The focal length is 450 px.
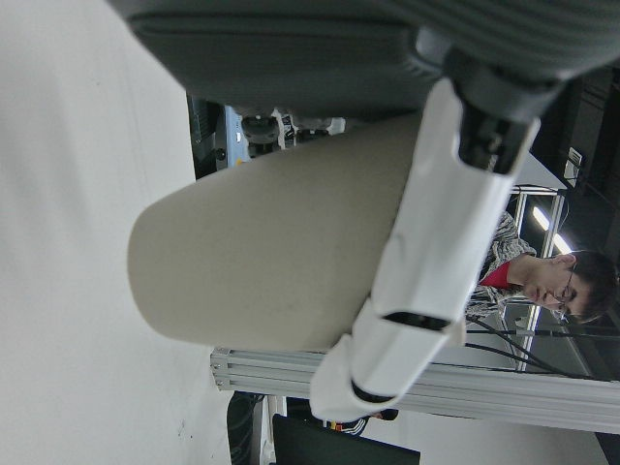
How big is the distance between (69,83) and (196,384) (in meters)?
0.412

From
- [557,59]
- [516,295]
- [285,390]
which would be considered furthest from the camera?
[516,295]

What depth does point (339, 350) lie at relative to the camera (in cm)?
11.6

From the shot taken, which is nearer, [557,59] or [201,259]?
[557,59]

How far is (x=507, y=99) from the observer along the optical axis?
0.072 metres

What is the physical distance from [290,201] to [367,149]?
24 mm

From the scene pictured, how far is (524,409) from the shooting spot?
57.8 centimetres

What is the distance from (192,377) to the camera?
0.588m

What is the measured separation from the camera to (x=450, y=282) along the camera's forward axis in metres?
0.089

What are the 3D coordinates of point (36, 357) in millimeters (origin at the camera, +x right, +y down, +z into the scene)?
(-197, 91, 320)

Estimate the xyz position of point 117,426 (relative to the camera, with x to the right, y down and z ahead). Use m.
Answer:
(-0.184, 0.186, 0.424)

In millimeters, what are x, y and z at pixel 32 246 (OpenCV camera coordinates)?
(-194, 11, 311)

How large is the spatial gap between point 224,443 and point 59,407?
1.428 feet

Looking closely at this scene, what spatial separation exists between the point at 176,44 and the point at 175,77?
1.2cm

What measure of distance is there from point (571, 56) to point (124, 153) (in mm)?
408

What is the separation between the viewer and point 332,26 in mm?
78

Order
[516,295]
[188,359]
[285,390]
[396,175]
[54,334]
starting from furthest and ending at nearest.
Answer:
[516,295] > [285,390] > [188,359] > [54,334] > [396,175]

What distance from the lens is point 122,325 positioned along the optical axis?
424 mm

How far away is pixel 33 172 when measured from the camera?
0.308 m

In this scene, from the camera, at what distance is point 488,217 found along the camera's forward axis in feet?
0.270

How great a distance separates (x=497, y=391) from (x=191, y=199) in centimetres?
56.5

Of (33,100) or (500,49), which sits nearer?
(500,49)

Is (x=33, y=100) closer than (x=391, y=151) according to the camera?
No
